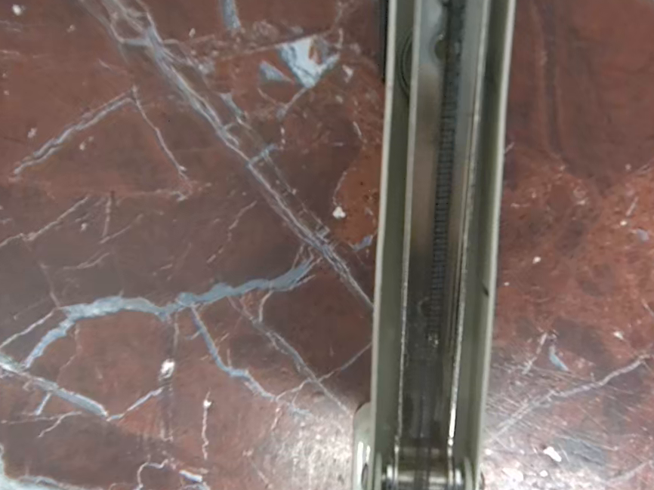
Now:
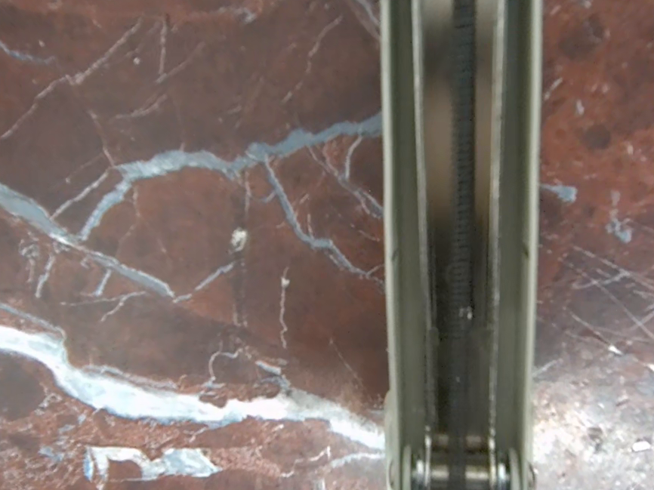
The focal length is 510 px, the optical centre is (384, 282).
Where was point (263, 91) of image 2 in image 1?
[191, 253]
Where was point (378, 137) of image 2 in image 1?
[285, 292]
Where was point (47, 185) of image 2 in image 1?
out of view
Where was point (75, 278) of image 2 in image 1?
[17, 399]
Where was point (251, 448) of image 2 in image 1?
out of view
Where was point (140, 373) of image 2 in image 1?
[73, 482]
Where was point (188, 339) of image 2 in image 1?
[119, 452]
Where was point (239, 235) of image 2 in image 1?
[167, 366]
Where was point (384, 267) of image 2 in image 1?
[291, 393]
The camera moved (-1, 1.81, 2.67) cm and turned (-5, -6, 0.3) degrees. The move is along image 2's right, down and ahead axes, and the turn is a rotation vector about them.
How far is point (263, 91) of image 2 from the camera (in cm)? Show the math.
Match in image 1: (191, 253)
Lens distortion: small, but non-square pixels can throw off triangulation
Depth ≈ 10.1 cm
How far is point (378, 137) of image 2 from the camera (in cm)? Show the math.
Match in image 1: (285, 292)
Lens distortion: small, but non-square pixels can throw off triangulation
Depth ≈ 10.1 cm
